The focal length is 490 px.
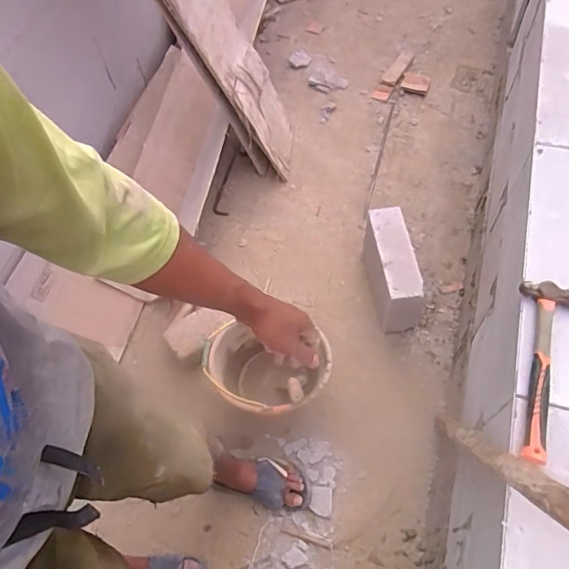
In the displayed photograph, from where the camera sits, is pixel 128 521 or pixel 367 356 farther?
pixel 367 356

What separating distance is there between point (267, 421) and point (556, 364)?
81.4 cm

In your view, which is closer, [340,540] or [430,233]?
[340,540]

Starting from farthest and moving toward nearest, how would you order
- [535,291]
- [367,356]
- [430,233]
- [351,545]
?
[430,233], [367,356], [351,545], [535,291]

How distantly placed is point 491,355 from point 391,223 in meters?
0.51

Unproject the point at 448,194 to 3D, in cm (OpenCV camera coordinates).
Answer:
(60.1, -32.9, 181.3)

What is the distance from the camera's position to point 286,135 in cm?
196.2

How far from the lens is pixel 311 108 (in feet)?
7.00

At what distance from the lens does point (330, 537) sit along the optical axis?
1.25 metres

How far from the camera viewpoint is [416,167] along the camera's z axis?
6.214ft

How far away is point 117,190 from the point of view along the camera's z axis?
457 mm

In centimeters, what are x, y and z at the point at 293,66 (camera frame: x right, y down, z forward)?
(4.0, -99.3, 226.0)

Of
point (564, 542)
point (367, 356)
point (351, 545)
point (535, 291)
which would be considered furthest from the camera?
point (367, 356)

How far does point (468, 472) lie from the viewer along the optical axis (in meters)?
0.95

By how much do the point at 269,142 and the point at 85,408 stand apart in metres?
1.39

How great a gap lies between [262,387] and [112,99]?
1.24 m

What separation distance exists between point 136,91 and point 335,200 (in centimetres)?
91.9

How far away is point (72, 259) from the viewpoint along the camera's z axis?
1.453ft

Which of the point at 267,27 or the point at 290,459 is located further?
the point at 267,27

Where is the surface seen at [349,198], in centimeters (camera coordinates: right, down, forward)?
(24.3, -31.8, 183.3)

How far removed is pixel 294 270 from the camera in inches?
66.51

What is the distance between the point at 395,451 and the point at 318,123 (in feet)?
4.46

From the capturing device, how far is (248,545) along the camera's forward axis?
49.29 inches
